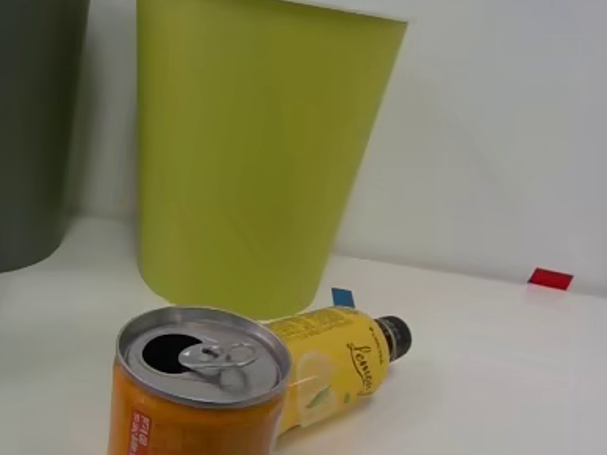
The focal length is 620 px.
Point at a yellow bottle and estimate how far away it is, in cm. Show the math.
Pixel: (334, 360)
Edge pixels: (325, 309), (350, 404)
Span in the image = sqrt((350 - 325)^2 + (404 - 309)^2) = 98 px
Actual span ≈ 5.9 cm
Distance from the camera = focal length * actual span / span in the image = 620 * 5.9 / 98 = 37.3 cm
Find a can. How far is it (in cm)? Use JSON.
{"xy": [193, 416], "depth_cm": 16.1}
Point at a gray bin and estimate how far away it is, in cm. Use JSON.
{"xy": [16, 44], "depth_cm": 40.2}
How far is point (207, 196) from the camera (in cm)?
43.1
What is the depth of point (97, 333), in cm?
42.9
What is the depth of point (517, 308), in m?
0.588
